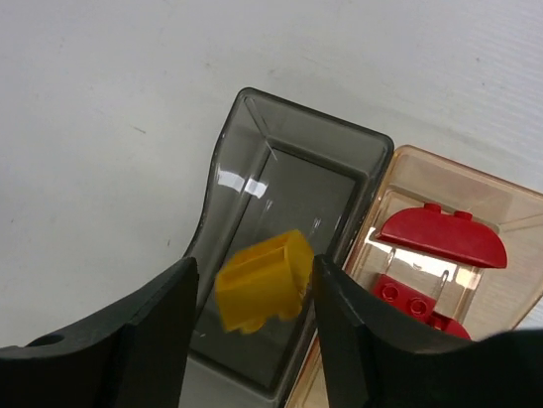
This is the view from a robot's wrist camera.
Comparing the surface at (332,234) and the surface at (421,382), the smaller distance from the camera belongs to the surface at (421,382).
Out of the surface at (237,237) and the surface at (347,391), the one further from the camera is the surface at (237,237).
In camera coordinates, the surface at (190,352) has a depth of 24.3 centimetres.
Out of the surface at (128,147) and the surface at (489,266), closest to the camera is the surface at (489,266).
